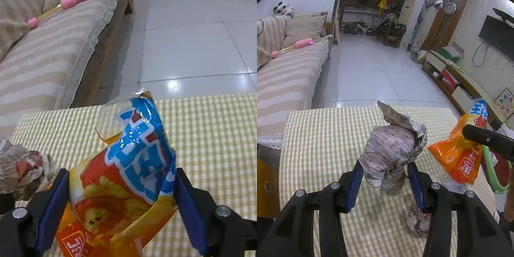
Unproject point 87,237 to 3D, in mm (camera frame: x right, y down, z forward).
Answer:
(-23, 65, 106)

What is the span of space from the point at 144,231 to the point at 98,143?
0.215 metres

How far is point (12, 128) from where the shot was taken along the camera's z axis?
483 millimetres

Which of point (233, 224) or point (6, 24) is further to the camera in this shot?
point (6, 24)

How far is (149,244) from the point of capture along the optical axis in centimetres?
19.9

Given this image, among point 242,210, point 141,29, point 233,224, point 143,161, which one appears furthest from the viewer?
point 141,29

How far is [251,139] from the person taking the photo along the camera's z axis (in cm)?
23.5

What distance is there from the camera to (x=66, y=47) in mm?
688

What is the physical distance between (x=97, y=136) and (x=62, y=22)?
88.5 centimetres

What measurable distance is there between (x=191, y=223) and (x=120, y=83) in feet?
3.352

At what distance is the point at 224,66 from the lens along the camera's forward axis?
92.3cm

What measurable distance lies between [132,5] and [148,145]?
6.340ft

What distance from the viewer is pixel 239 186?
20.8cm

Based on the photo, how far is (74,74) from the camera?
638mm

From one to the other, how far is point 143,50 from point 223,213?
48.64 inches

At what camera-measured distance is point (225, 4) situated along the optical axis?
1.333m

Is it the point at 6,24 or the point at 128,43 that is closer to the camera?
the point at 6,24

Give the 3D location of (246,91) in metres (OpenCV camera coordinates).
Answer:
(0.533, -0.162, 0.795)

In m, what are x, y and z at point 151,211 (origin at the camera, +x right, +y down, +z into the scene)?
(0.011, 0.041, 0.094)

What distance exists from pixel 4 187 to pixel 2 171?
0.051ft

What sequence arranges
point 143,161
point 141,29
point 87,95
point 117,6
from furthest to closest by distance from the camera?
point 141,29, point 117,6, point 87,95, point 143,161

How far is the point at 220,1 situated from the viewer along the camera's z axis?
1370 mm

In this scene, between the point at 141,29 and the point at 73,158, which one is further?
the point at 141,29
